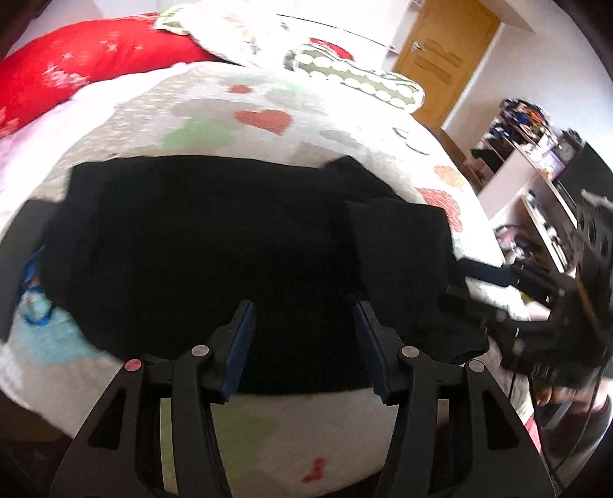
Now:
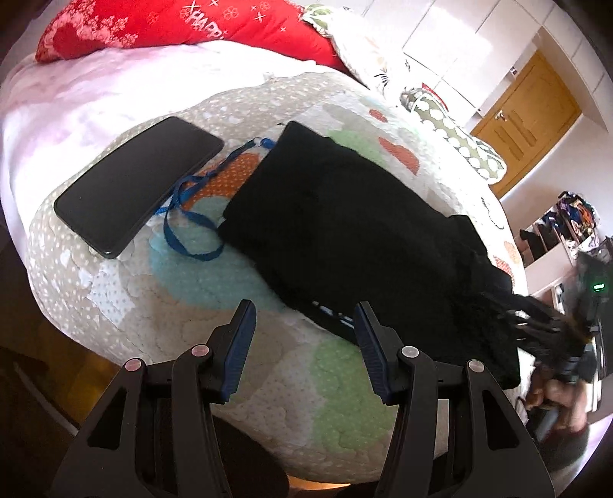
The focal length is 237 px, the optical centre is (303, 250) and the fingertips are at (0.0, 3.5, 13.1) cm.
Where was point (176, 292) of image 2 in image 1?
[36, 357]
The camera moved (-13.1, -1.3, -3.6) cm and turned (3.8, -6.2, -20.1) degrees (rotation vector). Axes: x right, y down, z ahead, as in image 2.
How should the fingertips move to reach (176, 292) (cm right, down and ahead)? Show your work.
Same point in image 1: (36, 357)
Lens distortion: too large to triangulate
Depth by eye ~ 12.4 cm
Right of the camera ~ -7.5 cm
Down from the camera ~ 2.5 cm
Offset = (right, down, depth) - fingertips = (-7.5, 2.5, 12.4) - (0.0, 3.5, 13.1) = (-7.5, -1.0, -0.7) cm
If I closed now, would that point be between the fingertips? no
